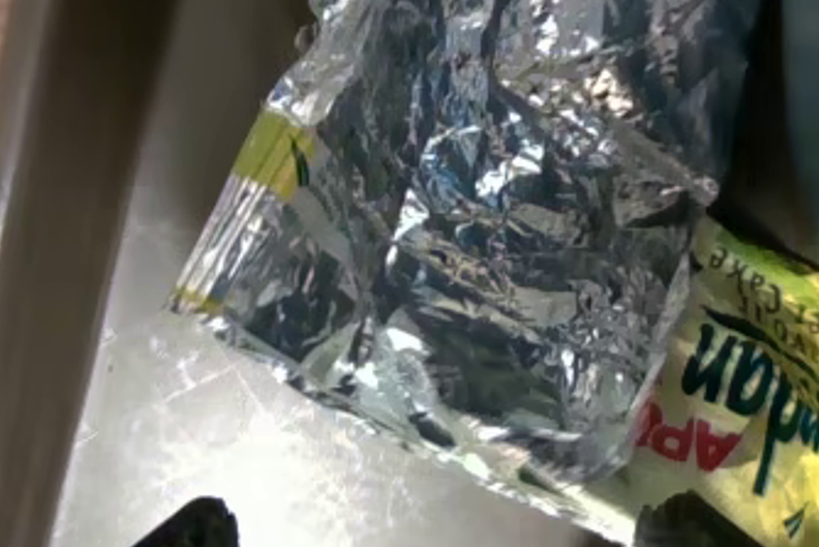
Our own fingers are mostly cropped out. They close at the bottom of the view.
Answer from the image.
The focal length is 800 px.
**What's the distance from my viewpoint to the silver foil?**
82 mm

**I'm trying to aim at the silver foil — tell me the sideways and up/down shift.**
Right 1 mm; up 36 mm

